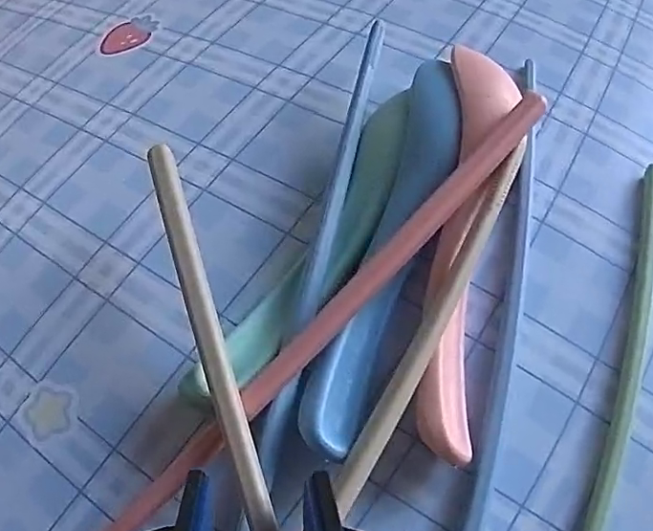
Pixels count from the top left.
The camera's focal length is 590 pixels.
How much further away from here is the surface at (315, 183) than the surface at (365, 478)? Answer in a sentence.

Taking the surface at (365, 478) as the reference, the surface at (315, 183) is farther away by 64 millimetres.

Would the surface at (141, 69) be farther from the viewpoint than the surface at (28, 524)? (yes/no)

Yes.

Tell me the distance from the viewpoint to the surface at (373, 384). Answer in a sentence.

From the viewpoint of this photo, the surface at (373, 384) is 152 millimetres away.

Say the depth of the surface at (359, 212). Answer in a sentence.

The surface at (359, 212) appears at a camera distance of 178 millimetres.

